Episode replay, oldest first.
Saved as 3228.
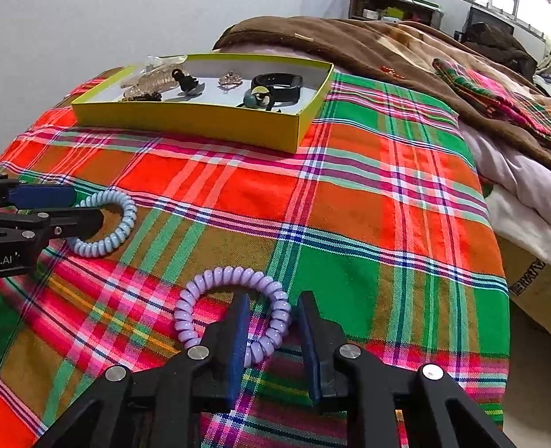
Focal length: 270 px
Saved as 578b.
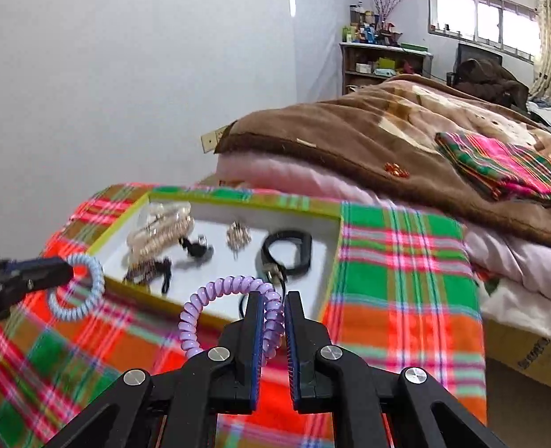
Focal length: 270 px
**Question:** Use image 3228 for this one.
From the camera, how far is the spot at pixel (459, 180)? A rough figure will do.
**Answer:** Approximately 19 cm.

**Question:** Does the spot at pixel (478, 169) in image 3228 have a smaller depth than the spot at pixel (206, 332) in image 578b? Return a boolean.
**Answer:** False

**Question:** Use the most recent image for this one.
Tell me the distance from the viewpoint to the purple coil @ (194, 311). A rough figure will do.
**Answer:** Approximately 13 cm.

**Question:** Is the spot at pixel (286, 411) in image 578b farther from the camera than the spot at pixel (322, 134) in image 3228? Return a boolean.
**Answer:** False

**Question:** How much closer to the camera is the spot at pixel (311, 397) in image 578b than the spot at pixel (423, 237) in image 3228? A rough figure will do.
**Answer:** 9 cm.

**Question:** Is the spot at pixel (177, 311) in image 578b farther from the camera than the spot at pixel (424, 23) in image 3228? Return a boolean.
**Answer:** False

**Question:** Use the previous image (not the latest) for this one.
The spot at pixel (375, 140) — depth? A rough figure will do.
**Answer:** Approximately 22 cm.

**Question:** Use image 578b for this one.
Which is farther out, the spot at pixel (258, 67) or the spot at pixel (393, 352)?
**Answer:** The spot at pixel (258, 67).

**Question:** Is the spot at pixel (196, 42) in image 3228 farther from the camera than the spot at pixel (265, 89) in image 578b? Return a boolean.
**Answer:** False

